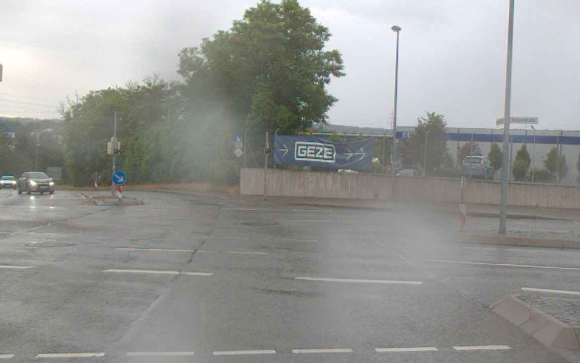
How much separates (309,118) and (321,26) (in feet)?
18.2

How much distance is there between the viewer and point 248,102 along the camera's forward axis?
175 ft

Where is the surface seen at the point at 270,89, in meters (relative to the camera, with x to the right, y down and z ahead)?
(-1.18, -5.18, 48.72)

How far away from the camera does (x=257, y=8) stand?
157 feet

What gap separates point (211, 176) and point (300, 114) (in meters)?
12.9

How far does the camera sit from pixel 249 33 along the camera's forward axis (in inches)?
1937

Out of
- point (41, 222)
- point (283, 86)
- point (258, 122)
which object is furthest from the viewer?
point (258, 122)

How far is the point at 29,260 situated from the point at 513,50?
1207 centimetres

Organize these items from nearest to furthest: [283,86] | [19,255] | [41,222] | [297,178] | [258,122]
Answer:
[19,255] < [41,222] < [297,178] < [283,86] < [258,122]

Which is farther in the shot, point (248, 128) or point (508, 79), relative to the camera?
point (248, 128)

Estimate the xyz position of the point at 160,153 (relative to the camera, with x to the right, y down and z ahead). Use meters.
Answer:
(-12.50, -2.59, 79.85)

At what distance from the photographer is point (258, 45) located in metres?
47.4

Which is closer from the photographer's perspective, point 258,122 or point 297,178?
point 297,178

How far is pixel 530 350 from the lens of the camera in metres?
6.95

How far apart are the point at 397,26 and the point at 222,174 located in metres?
20.8

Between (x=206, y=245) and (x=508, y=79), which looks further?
(x=508, y=79)

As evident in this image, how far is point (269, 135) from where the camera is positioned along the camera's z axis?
49.7m

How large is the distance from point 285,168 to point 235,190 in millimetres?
3617

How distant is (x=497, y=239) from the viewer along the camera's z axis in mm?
18500

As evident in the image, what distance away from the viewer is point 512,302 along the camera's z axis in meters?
8.99

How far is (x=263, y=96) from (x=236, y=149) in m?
3.41

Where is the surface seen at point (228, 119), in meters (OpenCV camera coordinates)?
(-3.88, -3.71, 51.91)

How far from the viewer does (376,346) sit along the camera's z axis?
711 centimetres
